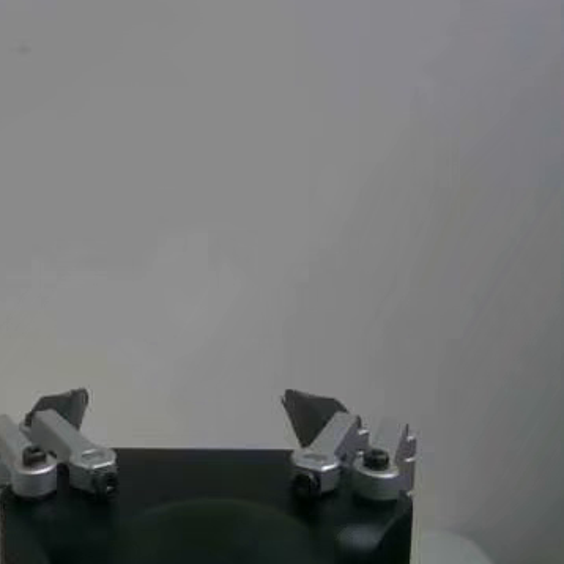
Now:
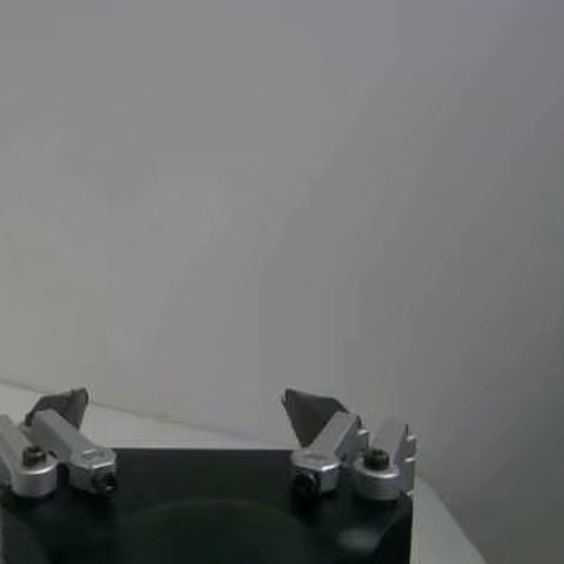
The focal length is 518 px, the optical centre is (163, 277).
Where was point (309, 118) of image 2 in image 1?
[308, 195]
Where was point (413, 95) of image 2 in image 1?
[404, 165]
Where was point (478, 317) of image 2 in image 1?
[496, 368]
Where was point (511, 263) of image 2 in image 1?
[520, 314]
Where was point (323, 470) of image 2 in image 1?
on the gripper
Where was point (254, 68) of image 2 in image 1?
[250, 154]
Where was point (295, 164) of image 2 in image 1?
[300, 239]
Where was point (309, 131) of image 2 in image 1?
[310, 207]
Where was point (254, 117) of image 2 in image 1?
[256, 199]
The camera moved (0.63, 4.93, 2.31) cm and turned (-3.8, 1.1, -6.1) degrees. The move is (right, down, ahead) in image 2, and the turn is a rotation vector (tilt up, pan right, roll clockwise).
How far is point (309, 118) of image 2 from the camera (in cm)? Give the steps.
In image 1: (308, 195)
Lens distortion: small
With the camera's turn undone = (308, 195) rotated by (3.8, -1.1, 6.1) degrees = (309, 176)
Shift in y = 176 - 118 = 58 px
Pixels from centre = 176 - 277 = -101 px
Depth = (focal length × move down - pixels from centre × move ahead) / shift = (518 × 4.93 - (-101) × 2.31) / 58 = (2553.74 - (-233.31)) / 58 = 2787.05 / 58 = 48.1 cm
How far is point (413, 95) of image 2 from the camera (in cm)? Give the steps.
In image 1: (404, 165)
Lens distortion: small
With the camera's turn undone = (404, 165) rotated by (3.8, -1.1, 6.1) degrees = (408, 156)
Shift in y = 156 - 95 = 61 px
Pixels from centre = 156 - 277 = -121 px
Depth = (focal length × move down - pixels from centre × move ahead) / shift = (518 × 4.93 - (-121) × 2.31) / 61 = (2553.74 - (-279.51)) / 61 = 2833.25 / 61 = 46.4 cm
